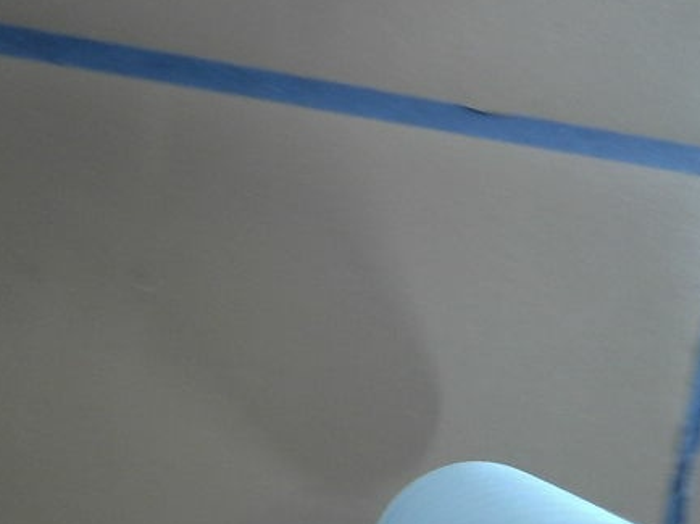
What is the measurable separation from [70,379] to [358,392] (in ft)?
0.324

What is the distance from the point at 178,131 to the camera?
0.250 metres

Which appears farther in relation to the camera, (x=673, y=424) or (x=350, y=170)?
(x=673, y=424)

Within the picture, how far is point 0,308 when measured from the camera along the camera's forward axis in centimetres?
24.6

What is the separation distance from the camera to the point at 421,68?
0.261 meters

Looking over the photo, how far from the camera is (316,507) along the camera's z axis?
26.5 cm

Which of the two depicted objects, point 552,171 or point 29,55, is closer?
point 29,55

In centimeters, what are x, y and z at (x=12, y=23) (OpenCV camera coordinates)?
(-11.0, -7.8, 24.2)

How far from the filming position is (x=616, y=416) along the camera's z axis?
0.915 feet

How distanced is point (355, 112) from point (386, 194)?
3.0 cm

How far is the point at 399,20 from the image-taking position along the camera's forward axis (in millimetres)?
259

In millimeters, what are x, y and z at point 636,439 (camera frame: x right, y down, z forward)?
(106, 66, 281)

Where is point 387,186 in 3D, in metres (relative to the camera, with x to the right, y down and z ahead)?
(0.013, -0.026, 0.262)

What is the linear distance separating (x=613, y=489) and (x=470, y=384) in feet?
0.225

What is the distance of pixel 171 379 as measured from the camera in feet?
0.836

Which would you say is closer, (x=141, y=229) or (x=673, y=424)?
(x=141, y=229)

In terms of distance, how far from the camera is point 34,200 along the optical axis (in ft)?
0.805

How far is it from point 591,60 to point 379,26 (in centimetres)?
7.7

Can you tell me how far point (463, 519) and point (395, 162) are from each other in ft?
0.403

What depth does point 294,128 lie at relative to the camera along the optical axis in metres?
0.256

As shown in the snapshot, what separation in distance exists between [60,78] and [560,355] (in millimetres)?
198
